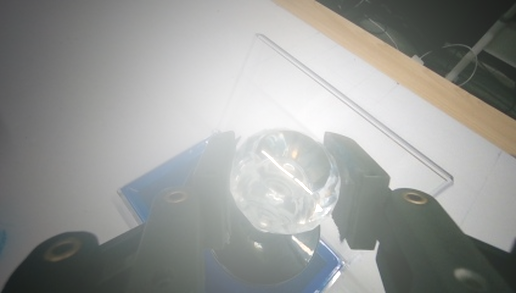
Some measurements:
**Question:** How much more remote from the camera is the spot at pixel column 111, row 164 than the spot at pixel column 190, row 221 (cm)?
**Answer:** around 14.3 cm

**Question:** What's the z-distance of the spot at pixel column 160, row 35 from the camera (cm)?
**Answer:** around 30.2 cm

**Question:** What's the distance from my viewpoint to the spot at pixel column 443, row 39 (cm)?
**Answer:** around 139.8 cm

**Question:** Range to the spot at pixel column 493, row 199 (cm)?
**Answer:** around 23.1 cm

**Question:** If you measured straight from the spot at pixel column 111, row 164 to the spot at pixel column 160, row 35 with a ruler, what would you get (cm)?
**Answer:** around 17.1 cm

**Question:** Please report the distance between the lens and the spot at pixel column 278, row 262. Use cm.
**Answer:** around 9.8 cm

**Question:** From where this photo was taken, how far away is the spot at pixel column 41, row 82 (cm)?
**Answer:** around 24.2 cm

